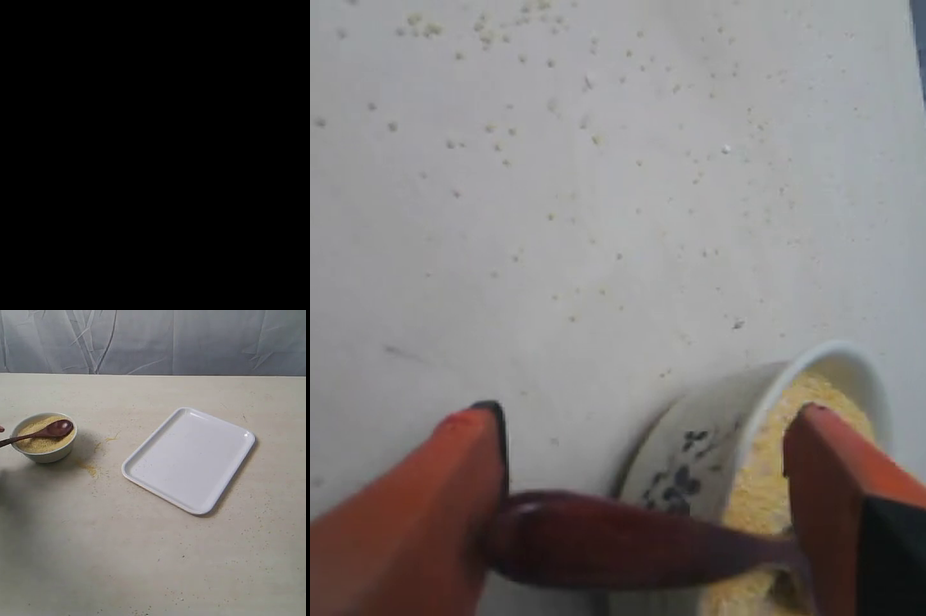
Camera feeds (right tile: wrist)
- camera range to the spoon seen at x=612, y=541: 10.4 cm
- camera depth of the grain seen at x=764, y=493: 17.2 cm
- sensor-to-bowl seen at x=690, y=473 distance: 15.6 cm
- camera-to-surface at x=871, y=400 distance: 20.5 cm
